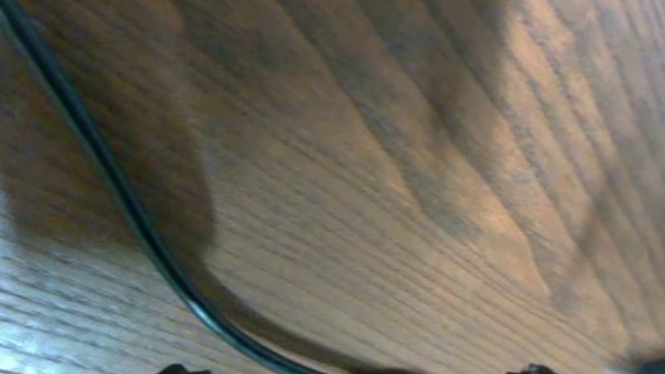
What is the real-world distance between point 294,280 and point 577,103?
109mm

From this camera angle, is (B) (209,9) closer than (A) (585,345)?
Yes

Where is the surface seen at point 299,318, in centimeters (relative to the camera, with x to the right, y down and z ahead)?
(-0.9, 3.7, 13.6)

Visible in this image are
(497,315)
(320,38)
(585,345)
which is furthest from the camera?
(585,345)

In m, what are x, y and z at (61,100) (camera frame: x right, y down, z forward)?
(-0.050, -0.016, 0.095)

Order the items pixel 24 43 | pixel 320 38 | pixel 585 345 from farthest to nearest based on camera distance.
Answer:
1. pixel 585 345
2. pixel 320 38
3. pixel 24 43

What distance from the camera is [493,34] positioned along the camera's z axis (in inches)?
5.33

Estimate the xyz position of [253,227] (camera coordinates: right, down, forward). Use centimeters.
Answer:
(-1.9, 1.0, 12.1)

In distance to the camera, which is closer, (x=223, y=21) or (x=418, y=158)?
(x=223, y=21)

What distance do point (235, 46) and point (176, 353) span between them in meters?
0.07

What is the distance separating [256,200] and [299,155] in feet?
0.05

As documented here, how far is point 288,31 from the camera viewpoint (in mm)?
111

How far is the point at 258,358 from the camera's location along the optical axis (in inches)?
5.18

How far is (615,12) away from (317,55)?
10.4cm

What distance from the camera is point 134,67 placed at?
100 millimetres

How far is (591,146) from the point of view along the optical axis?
0.17m

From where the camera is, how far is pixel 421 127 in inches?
5.29

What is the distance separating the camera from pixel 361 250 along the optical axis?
0.14 m

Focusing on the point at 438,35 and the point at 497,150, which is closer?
the point at 438,35

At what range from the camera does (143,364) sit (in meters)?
0.12

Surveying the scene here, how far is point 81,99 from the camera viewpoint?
0.318 ft

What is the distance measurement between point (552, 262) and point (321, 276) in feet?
0.32

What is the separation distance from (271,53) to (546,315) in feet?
0.49
